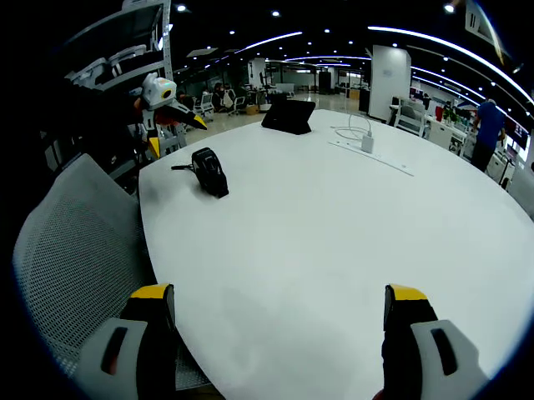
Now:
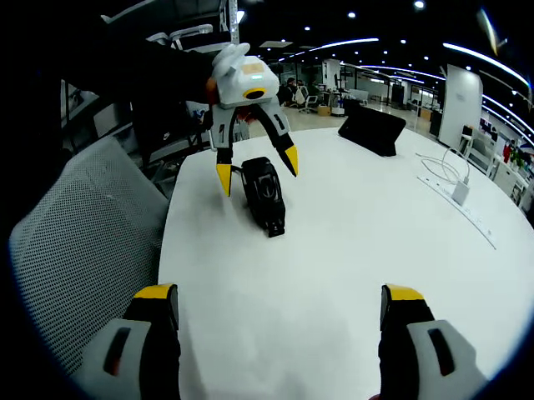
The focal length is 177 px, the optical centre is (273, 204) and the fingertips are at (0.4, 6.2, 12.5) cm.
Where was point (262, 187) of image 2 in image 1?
[208, 164]
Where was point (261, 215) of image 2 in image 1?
[211, 185]
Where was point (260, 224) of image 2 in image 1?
[211, 192]
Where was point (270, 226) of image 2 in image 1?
[218, 191]
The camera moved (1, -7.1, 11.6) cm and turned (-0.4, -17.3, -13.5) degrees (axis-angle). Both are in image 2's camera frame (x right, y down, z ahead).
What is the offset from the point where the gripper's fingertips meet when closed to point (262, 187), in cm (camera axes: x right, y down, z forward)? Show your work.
Match in image 1: (208, 164)
Lens distortion: too large to triangulate
Depth ≈ 22.6 cm
Right of the camera = (x − centre x) × depth ÷ focal length = (262 − 273) × 22.6 ÷ 177 = -1.4 cm
Down from the camera = (y − centre y) × depth ÷ focal length = (187 − 204) × 22.6 ÷ 177 = -2.2 cm
From the fingertips = (right, down, depth) − fingertips = (-1.4, -2.2, 22.6) − (0.4, 6.2, 12.5) = (-1.8, -8.4, 10.1) cm
Is that point where the fingertips would close? no
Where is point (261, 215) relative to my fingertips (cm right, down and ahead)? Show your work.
Match in image 1: (211, 185)
Lens distortion: too large to triangulate
Depth ≈ 23.7 cm
Right of the camera = (x − centre x) × depth ÷ focal length = (261 − 273) × 23.7 ÷ 177 = -1.6 cm
Down from the camera = (y − centre y) × depth ÷ focal length = (215 − 204) × 23.7 ÷ 177 = 1.5 cm
From the fingertips = (right, down, depth) − fingertips = (-1.6, 1.5, 23.7) − (0.4, 6.2, 12.5) = (-2.0, -4.7, 11.2) cm
Is that point where the fingertips would close? no
